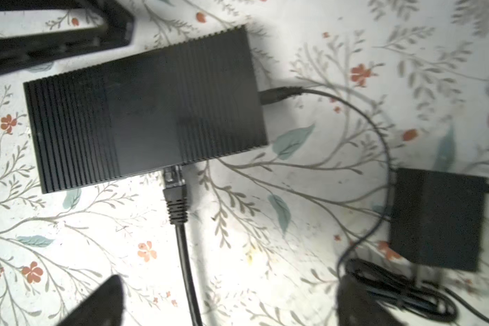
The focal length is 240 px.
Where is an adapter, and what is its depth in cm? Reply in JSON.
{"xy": [437, 217], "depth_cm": 12.6}
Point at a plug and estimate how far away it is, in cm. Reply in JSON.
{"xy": [174, 185], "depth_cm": 15.4}
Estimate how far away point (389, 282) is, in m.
0.142
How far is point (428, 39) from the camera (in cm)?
14.9
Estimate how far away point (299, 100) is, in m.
0.156
